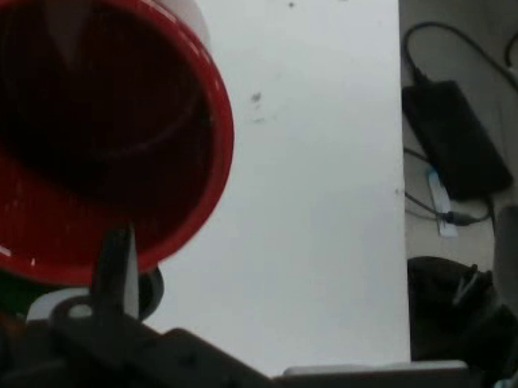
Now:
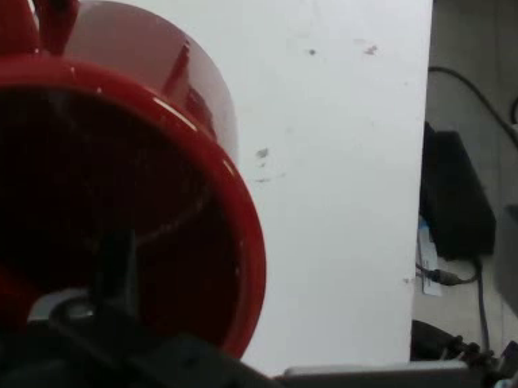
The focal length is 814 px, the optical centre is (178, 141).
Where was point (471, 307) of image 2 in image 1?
[487, 242]
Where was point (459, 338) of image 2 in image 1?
[474, 267]
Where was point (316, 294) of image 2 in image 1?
[317, 211]
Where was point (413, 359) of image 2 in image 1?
[432, 290]
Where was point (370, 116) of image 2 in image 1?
[350, 55]
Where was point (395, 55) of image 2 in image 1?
out of view
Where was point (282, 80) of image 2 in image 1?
[267, 32]
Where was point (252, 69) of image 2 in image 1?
[239, 26]
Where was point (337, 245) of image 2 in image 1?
[332, 168]
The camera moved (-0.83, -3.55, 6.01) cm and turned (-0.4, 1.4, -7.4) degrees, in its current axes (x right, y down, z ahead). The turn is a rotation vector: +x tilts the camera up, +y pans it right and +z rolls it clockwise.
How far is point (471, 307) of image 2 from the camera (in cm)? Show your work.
Same point in image 1: (487, 242)
Lens distortion: small
Without the rotation = (487, 242) rotated by (0.4, -1.4, 7.4) degrees = (449, 273)
Parallax in y = 273 - 307 = -34 px
Pixels from centre = 273 - 141 = 132 px
Depth = (focal length · move down - pixels from centre · move ahead) / parallax = (814 · (-3.55) - 132 · 6.01) / (-34) = (-2889.7 - 793.32) / (-34) = -3683.02 / (-34) = 108.3 cm
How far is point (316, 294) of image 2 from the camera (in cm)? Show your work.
Same point in image 1: (317, 211)
Lens distortion: small
Without the rotation = (317, 211) rotated by (0.4, -1.4, 7.4) degrees = (287, 221)
Parallax in y = 221 - 294 = -73 px
Pixels from centre = 221 - 141 = 80 px
Depth = (focal length · move down - pixels from centre · move ahead) / parallax = (814 · (-3.55) - 80 · 6.01) / (-73) = (-2889.7 - 480.8) / (-73) = -3370.5 / (-73) = 46.2 cm
